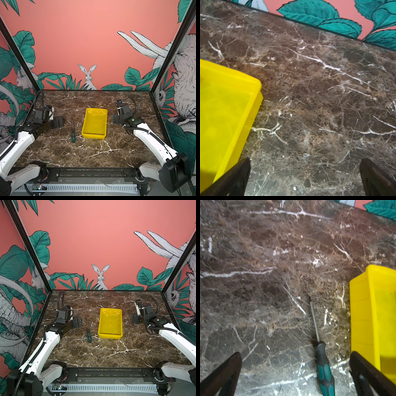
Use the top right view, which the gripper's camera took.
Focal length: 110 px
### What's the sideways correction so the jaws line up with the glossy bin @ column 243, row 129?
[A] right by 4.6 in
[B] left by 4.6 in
B

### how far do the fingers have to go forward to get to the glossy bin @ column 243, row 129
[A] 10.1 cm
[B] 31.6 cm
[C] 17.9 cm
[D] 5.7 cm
A

